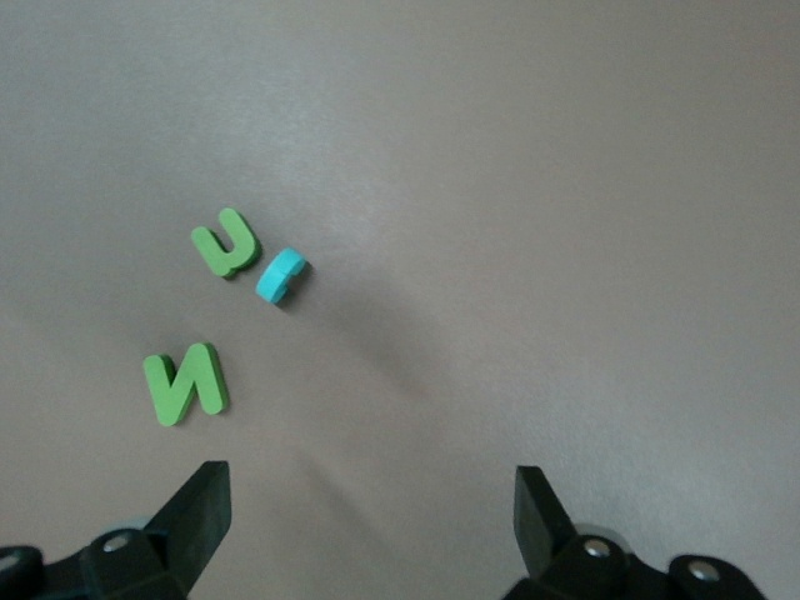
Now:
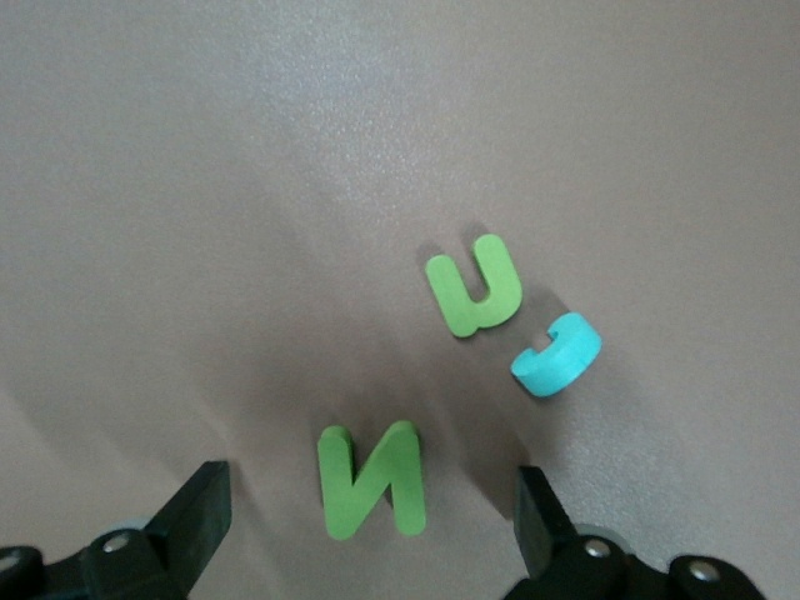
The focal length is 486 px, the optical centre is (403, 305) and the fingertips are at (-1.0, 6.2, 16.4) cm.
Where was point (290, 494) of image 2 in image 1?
[129, 396]
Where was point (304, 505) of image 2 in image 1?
[140, 404]
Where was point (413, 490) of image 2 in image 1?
[210, 384]
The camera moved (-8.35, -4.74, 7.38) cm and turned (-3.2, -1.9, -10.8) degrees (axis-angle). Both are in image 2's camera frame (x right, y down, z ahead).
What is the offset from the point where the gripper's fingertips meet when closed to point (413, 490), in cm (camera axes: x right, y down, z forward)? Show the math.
In image 1: (210, 384)
Lens distortion: small
Corrected for the turn = (210, 384) rotated by (3.2, 1.9, 10.8) degrees = (221, 320)
Disparity in x = 221 − 413 = -192 px
Pixels from centre = 221 − 403 = -182 px
Depth = (focal length × move right − pixels from centre × move ahead) ÷ disparity = (486 × (-8.35) − (-182) × 7.38) ÷ (-192) = (-4058.1 − (-1343.16)) ÷ (-192) = -2714.94 ÷ (-192) = 14.1 cm
Right of the camera = (x − centre x) × depth ÷ focal length = (413 − 403) × 14.1 ÷ 486 = 0.3 cm
Down from the camera = (y − centre y) × depth ÷ focal length = (490 − 305) × 14.1 ÷ 486 = 5.4 cm
Offset = (right, down, depth) − fingertips = (0.3, 5.4, 14.1) − (-1.0, 6.2, 16.4) = (1.3, -0.8, -2.3) cm
Is that point where the fingertips would close? yes
